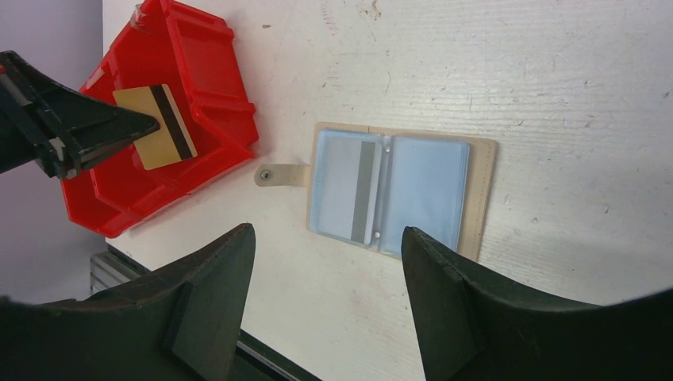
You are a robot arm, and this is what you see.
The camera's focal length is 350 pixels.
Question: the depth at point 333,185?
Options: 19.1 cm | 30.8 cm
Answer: 30.8 cm

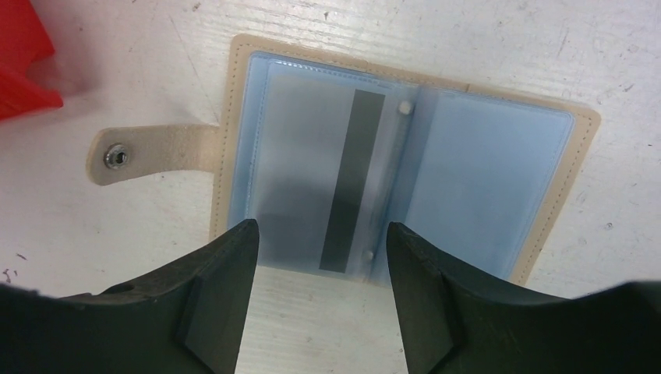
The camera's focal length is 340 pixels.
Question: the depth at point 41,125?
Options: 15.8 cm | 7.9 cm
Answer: 15.8 cm

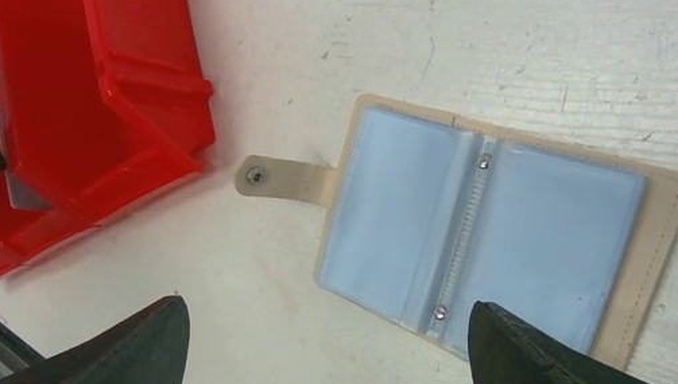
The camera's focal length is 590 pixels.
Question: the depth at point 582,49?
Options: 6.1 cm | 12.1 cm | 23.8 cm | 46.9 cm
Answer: 23.8 cm

